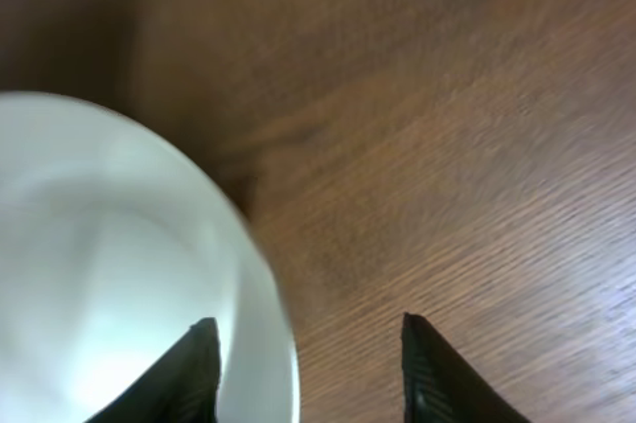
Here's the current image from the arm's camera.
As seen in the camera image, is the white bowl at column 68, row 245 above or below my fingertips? above
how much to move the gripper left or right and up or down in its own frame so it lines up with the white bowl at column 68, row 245 left: 105 mm and down: 34 mm
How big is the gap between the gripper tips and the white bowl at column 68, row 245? 144 mm
